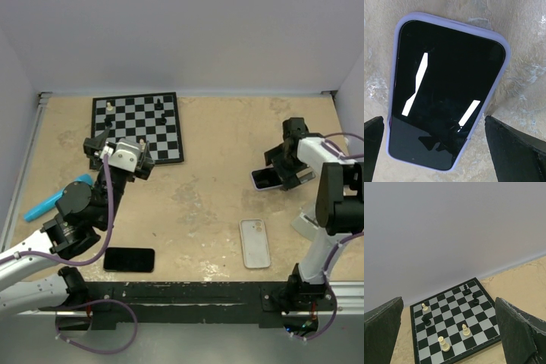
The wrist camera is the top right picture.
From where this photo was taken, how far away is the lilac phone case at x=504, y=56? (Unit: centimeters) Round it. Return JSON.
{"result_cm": 11}
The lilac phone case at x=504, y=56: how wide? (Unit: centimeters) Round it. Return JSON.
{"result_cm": 8}
